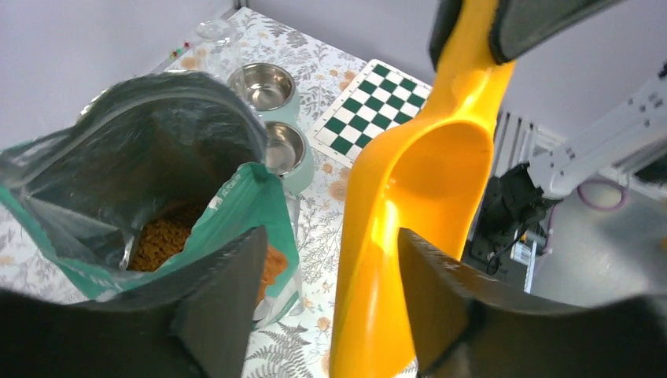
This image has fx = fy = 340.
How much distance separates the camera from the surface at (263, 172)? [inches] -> I'd estimate 8.1 in.
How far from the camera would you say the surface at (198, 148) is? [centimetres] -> I'd estimate 27.2 cm.
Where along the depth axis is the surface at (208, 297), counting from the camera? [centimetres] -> Around 8.4 cm.
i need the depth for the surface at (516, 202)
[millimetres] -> About 542 mm from the camera.
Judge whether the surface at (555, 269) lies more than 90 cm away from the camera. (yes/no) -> no
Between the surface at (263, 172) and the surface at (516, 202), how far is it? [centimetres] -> Roughly 47.5 cm in a straight line.
